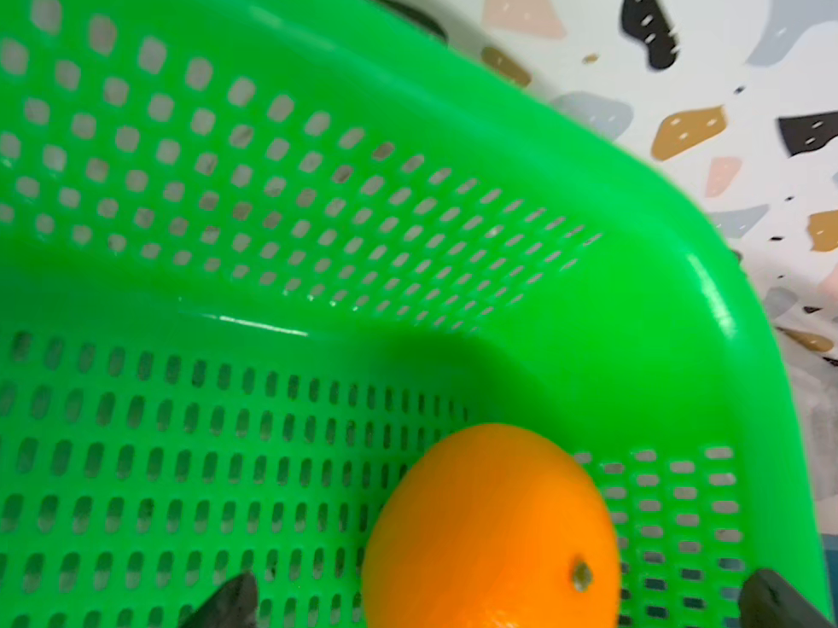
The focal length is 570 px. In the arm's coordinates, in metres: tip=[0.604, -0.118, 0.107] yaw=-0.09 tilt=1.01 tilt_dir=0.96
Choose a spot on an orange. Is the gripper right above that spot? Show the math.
Orange: at (491, 559)
Where the gripper would land: (304, 567)
Error right in the image ≈ 0.023 m
Error up in the image ≈ 0.004 m
Image right, in the arm's axes = (cos(yaw), sin(yaw)) = (cos(-0.09), sin(-0.09)) = (0.996, -0.090)
Image up, in the arm's axes = (-sin(yaw), cos(yaw)) = (0.090, 0.996)
Move = error right * image right + error up * image up = 0.023 * (0.996, -0.090) + 0.004 * (0.090, 0.996) = (0.023, 0.002) m
Target = tip + move = (0.604, -0.118) + (0.023, 0.002) = (0.627, -0.116) m
Length of the move = sqrt(0.023^2 + 0.002^2) = 0.023 m
Lined up (within 0.02 m)? 0.023 >= 0.02, so no
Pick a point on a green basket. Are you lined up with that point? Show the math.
Green basket: at (133, 242)
Where the gripper would land: (304, 567)
Error right in the image ≈ -0.056 m
Error up in the image ≈ 0.069 m
Image right, in the arm's axes = (cos(yaw), sin(yaw)) = (cos(-0.09), sin(-0.09)) = (0.996, -0.090)
Image up, in the arm's axes = (-sin(yaw), cos(yaw)) = (0.090, 0.996)
Move = error right * image right + error up * image up = -0.056 * (0.996, -0.090) + 0.069 * (0.090, 0.996) = (-0.050, 0.074) m
Target = tip + move = (0.604, -0.118) + (-0.050, 0.074) = (0.554, -0.044) m
Length of the move = sqrt((-0.050)^2 + 0.074^2) = 0.089 m
Lined up (within 0.02 m)? 0.089 >= 0.02, so no
